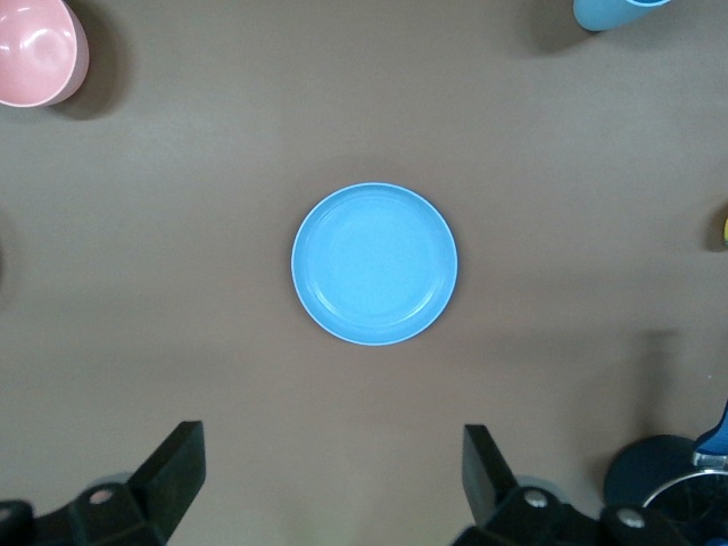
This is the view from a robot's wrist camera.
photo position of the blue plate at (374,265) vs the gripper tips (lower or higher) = Higher
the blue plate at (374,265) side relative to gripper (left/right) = Right
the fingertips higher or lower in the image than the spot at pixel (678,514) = Higher
